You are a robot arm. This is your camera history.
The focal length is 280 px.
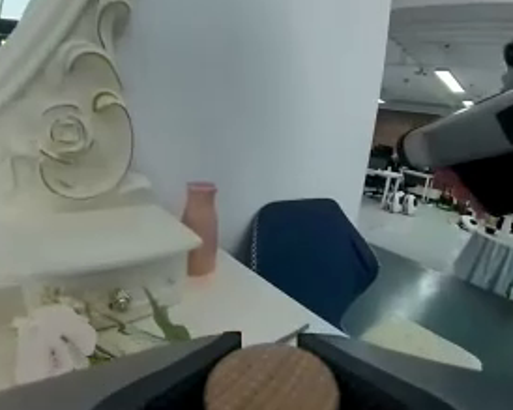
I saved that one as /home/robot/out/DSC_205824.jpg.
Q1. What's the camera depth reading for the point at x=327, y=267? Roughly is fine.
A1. Estimated at 640 millimeters.

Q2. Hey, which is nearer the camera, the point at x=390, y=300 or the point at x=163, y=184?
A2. The point at x=163, y=184 is closer.

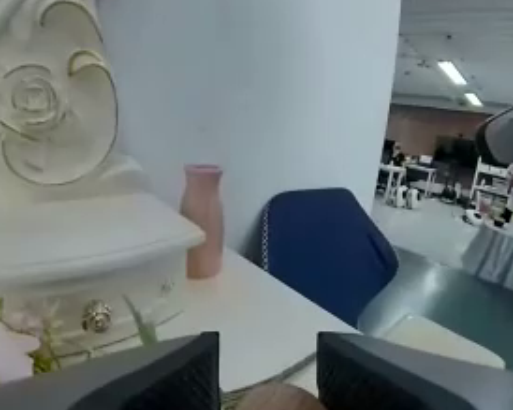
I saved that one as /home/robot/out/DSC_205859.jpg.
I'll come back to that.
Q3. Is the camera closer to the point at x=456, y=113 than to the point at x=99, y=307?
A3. no

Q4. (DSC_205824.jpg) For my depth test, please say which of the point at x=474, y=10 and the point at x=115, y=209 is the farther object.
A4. That would be the point at x=474, y=10.

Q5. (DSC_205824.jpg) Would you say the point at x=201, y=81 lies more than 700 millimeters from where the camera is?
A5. no

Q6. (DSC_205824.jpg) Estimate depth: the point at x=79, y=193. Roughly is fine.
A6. 315 millimeters.

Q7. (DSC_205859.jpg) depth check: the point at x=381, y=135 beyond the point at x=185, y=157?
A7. yes

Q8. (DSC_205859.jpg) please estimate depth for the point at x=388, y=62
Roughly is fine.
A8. Looks like 691 millimeters.

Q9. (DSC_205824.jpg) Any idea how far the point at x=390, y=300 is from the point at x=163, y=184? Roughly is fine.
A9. 1935 millimeters or so.

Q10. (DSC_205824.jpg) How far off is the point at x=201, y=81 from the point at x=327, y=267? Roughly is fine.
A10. About 476 millimeters apart.

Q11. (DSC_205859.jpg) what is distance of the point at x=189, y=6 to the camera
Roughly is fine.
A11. About 319 millimeters.

